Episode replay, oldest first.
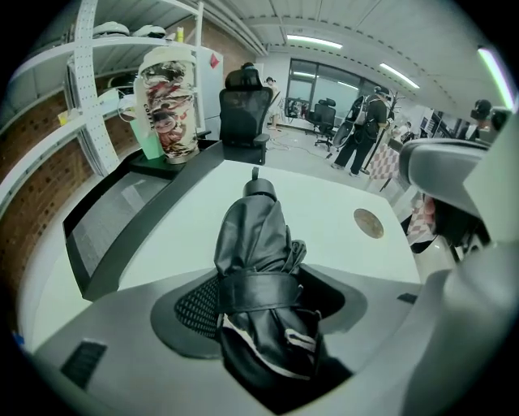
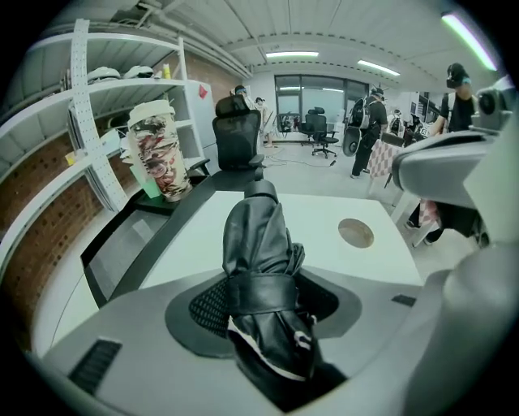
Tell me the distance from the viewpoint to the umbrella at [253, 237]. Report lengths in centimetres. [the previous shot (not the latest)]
approximately 8.9 centimetres
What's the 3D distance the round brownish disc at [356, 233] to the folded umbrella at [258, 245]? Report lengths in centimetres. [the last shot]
approximately 18.8 centimetres
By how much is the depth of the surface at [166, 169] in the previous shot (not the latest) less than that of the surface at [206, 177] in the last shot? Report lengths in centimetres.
8.7 centimetres
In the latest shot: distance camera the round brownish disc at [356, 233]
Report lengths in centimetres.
approximately 17.2 centimetres
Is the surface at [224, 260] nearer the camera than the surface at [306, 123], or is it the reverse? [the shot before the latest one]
the surface at [224, 260]
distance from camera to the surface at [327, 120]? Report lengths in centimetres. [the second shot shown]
approximately 359.0 centimetres
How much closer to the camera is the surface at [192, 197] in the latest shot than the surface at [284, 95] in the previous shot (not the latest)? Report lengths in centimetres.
305.3 centimetres
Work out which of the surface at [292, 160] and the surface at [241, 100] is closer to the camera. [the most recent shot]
the surface at [241, 100]
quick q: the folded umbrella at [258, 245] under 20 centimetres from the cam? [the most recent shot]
yep
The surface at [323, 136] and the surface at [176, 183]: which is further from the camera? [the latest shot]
the surface at [323, 136]
